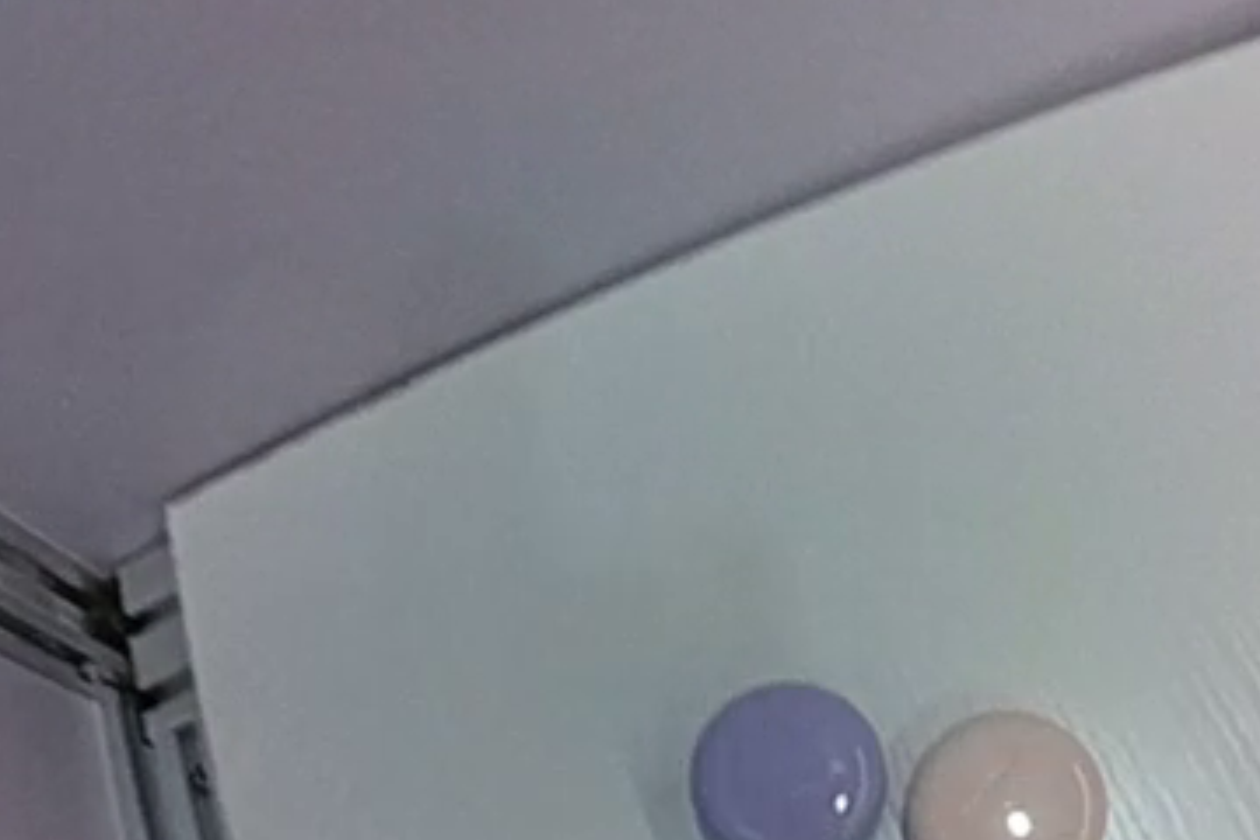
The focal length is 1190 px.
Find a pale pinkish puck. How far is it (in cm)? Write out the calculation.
Location: (1009, 796)
Opposite edges: (908, 813), (1104, 813)
Size in pixels = 1104 - 908 = 196 px
Real size ≈ 4.9 cm
Depth = focal length * real size / size in pixels = 1190 * 4.9 / 196 = 29.8 cm
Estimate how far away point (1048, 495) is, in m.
0.328
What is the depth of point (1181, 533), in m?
0.319
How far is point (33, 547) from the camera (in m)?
0.343
